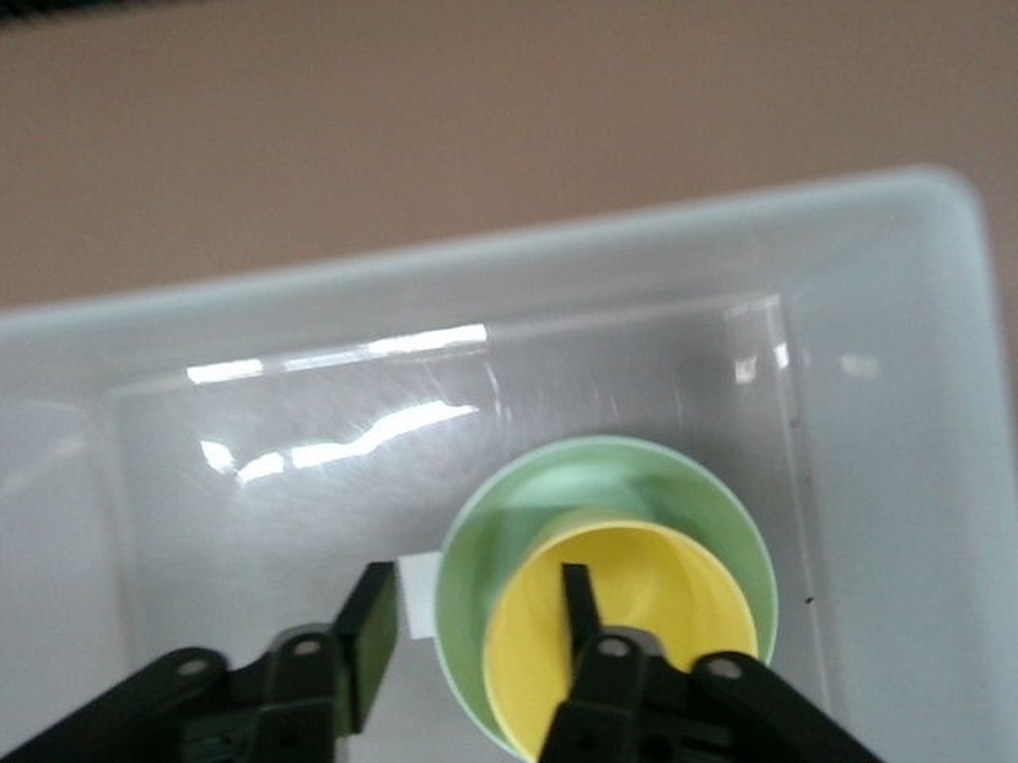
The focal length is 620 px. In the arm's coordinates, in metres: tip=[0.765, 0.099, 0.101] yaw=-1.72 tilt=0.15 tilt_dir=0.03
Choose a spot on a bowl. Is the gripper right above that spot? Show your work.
Bowl: at (606, 479)
Where the gripper would land: (492, 563)
Offset right in the picture ≈ 0.044 m
Offset up in the picture ≈ 0.030 m
Picture right, in the arm's axes = (cos(yaw), sin(yaw)) = (cos(-1.72), sin(-1.72)) = (-0.149, -0.989)
Picture up, in the arm's axes = (-sin(yaw), cos(yaw)) = (0.989, -0.149)
Move = offset right × picture right + offset up × picture up = 0.044 × (-0.149, -0.989) + 0.030 × (0.989, -0.149) = (0.023, -0.048) m
Goal = tip + move = (0.765, 0.099) + (0.023, -0.048) = (0.788, 0.051) m
Distance to move = √(0.023² + (-0.048)²) = 0.053 m
Lined up (within 0.02 m)? 0.053 ≥ 0.02, so no
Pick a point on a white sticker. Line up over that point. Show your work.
White sticker: at (417, 593)
Where the gripper would land: (492, 563)
Offset right in the picture ≈ -0.035 m
Offset up in the picture ≈ -0.019 m
Picture right, in the arm's axes = (cos(yaw), sin(yaw)) = (cos(-1.72), sin(-1.72)) = (-0.149, -0.989)
Picture up, in the arm's axes = (-sin(yaw), cos(yaw)) = (0.989, -0.149)
Move = offset right × picture right + offset up × picture up = -0.035 × (-0.149, -0.989) + (-0.019) × (0.989, -0.149) = (-0.014, 0.037) m
Goal = tip + move = (0.765, 0.099) + (-0.014, 0.037) = (0.751, 0.136) m
Distance to move = √((-0.014)² + 0.037²) = 0.040 m
Lined up already (within 0.02 m)? 0.040 ≥ 0.02, so no
